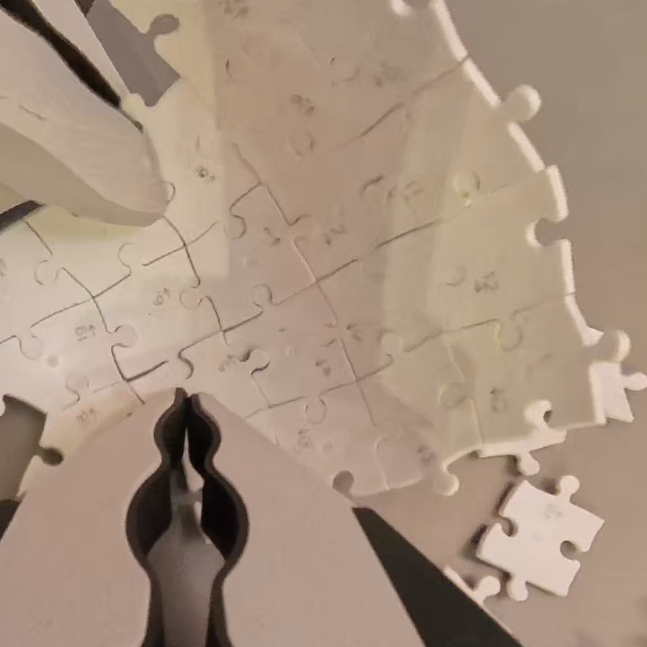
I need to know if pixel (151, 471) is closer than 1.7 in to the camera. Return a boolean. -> false
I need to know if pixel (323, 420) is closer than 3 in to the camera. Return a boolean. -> false
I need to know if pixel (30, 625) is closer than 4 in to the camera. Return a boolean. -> true
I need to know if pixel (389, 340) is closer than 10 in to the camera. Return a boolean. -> true
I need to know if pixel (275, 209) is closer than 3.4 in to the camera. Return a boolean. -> false
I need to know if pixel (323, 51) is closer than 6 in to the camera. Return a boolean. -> true
